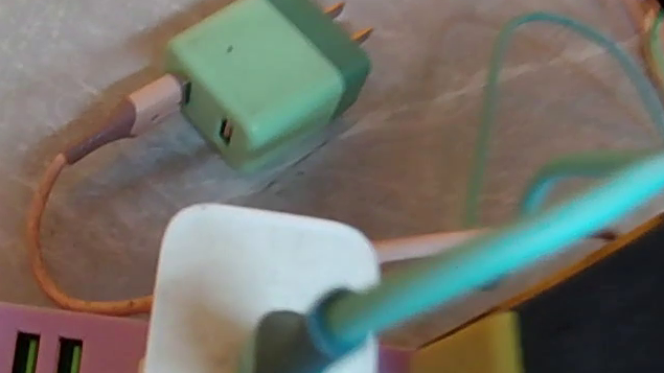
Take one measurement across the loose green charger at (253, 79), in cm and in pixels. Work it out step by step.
Real size ≈ 5.2 cm
Endpoints: (199, 134), (323, 10)
Apparent size = √((323 - 199)² + (134 - 10)²) = 175 px
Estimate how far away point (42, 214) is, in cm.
19.0
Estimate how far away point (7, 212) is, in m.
0.189
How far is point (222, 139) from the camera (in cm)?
19.4
